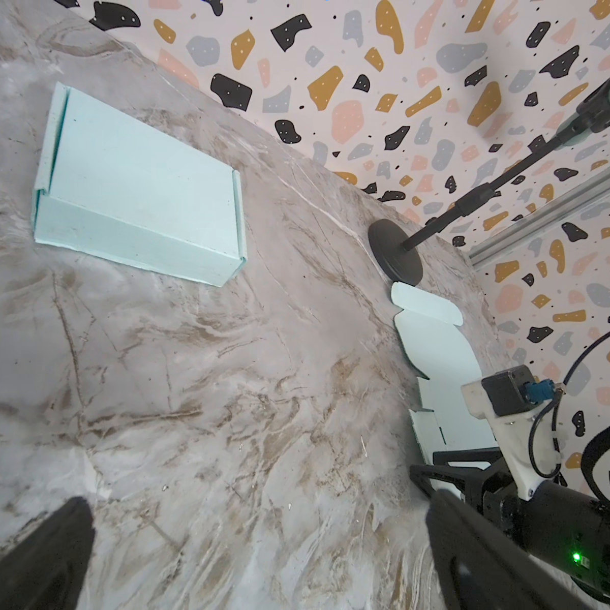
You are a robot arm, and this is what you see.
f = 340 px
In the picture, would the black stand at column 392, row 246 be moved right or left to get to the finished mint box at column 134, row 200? Left.
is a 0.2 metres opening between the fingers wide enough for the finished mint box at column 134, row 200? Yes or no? Yes.
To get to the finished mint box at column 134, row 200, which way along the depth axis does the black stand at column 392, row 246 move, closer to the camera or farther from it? Closer.
